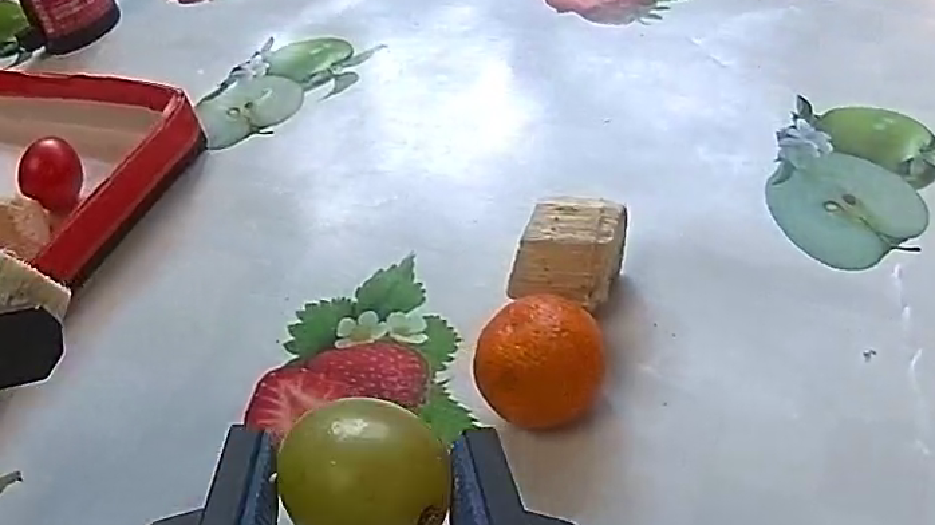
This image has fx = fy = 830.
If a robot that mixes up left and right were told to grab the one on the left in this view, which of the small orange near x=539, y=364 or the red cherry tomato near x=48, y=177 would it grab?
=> The small orange
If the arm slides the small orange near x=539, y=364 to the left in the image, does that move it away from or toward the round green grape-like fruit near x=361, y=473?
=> Toward
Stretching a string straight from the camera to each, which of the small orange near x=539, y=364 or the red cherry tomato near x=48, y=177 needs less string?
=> The small orange
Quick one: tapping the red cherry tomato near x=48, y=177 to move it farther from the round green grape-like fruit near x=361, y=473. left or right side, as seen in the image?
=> Right
